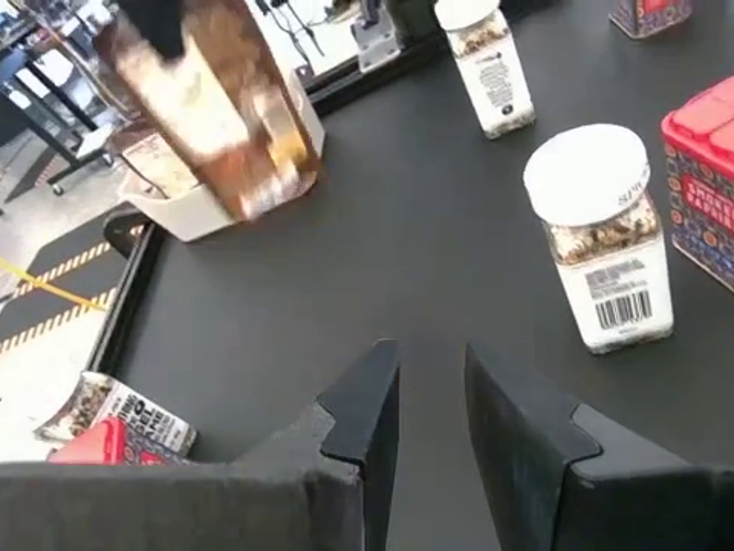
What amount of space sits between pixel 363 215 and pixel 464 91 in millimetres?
167

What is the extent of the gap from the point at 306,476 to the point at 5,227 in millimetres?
5431

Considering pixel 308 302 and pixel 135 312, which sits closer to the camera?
pixel 308 302

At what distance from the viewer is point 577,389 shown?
240mm

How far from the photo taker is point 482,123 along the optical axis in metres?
0.396

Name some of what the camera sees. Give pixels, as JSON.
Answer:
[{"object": "clear jar", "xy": [600, 230]}]

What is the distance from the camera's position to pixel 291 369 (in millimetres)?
348

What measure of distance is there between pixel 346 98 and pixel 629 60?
1.011 feet

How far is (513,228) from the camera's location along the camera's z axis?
331mm

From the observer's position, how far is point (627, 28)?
40.2 centimetres

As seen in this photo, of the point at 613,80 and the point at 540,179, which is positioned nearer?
the point at 540,179

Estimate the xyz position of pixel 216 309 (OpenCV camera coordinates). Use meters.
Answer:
(-0.131, 0.030, 0.440)

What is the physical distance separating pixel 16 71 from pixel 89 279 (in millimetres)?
2137

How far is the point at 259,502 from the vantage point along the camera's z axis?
3.5 centimetres

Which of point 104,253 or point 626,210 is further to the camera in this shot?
point 104,253

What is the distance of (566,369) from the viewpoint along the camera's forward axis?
9.84 inches

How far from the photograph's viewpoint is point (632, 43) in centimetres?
39.8

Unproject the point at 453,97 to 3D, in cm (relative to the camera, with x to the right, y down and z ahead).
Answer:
(8.4, -17.3, 47.8)
